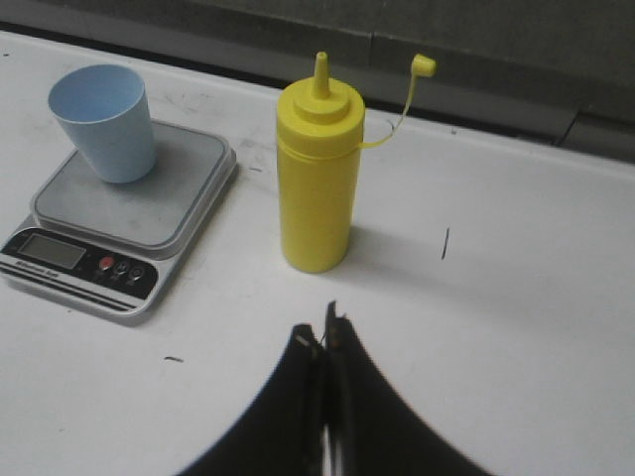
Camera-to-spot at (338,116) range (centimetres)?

Maybe 31.6 centimetres.

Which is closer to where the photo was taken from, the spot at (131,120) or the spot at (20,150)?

That would be the spot at (131,120).

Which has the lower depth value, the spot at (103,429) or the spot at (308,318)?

The spot at (103,429).

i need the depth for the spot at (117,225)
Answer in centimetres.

About 42.2 centimetres from the camera.

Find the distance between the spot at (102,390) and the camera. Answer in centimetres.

Maybe 37.2 centimetres.

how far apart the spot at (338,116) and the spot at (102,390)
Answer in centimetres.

Roughly 26.8 centimetres.

